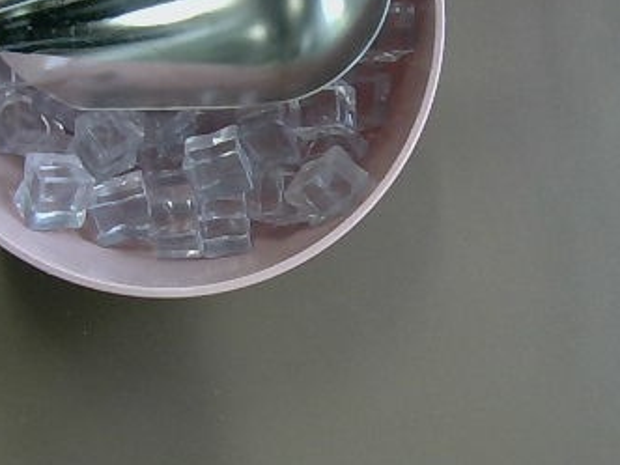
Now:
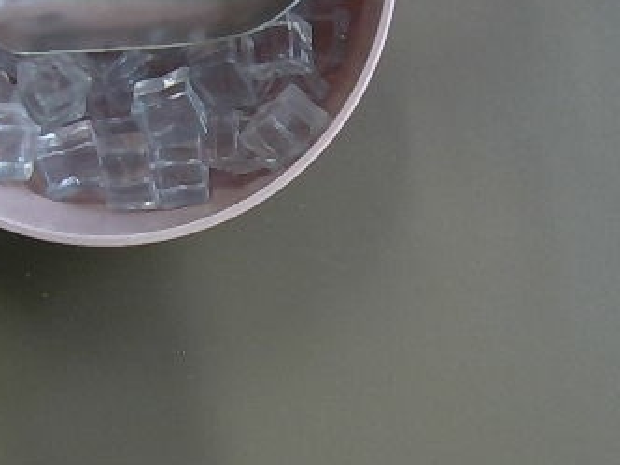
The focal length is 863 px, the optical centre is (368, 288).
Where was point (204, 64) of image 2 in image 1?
[253, 123]
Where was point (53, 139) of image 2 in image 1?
[105, 188]
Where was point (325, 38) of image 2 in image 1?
[367, 99]
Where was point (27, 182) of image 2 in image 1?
[79, 229]
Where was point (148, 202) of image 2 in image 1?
[192, 251]
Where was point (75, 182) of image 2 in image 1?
[124, 229]
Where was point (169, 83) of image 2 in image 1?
[218, 140]
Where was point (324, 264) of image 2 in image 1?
[354, 312]
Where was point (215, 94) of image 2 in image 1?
[262, 151]
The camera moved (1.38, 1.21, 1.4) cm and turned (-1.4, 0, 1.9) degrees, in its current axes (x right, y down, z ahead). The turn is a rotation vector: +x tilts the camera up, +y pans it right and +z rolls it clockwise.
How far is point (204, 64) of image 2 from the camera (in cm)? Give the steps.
Same point in image 1: (253, 123)
Lens distortion: small
Without the rotation = (253, 123) rotated by (1.4, 0, -1.9) degrees = (247, 105)
Shift in x = 247 - 204 = 43 px
Pixels from centre = 247 - 368 = -121 px
Depth = (focal length * move right - pixels from centre * move ahead) / shift = (863 * 1.38 - (-121) * 1.4) / 43 = (1190.94 - (-169.4)) / 43 = 1360.34 / 43 = 31.6 cm
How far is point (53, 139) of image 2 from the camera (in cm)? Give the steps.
Same point in image 1: (105, 188)
Lens distortion: small
Without the rotation = (105, 188) rotated by (1.4, 0, -1.9) degrees = (101, 175)
Shift in x = 101 - 53 = 48 px
Pixels from centre = 101 - 368 = -267 px
Depth = (focal length * move right - pixels from centre * move ahead) / shift = (863 * 1.38 - (-267) * 1.4) / 48 = (1190.94 - (-373.8)) / 48 = 1564.74 / 48 = 32.6 cm
